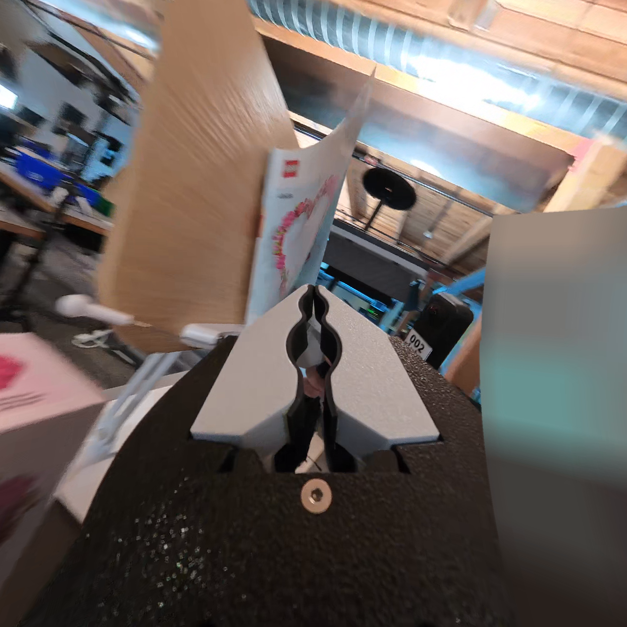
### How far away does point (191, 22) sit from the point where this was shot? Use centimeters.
12.9 cm.

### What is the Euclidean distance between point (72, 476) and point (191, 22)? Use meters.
0.320 m.

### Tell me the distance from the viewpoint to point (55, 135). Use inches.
194.4 in.

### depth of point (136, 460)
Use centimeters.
5.9 cm.

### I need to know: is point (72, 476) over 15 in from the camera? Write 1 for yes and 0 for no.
0

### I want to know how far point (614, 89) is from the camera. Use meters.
1.372 m.

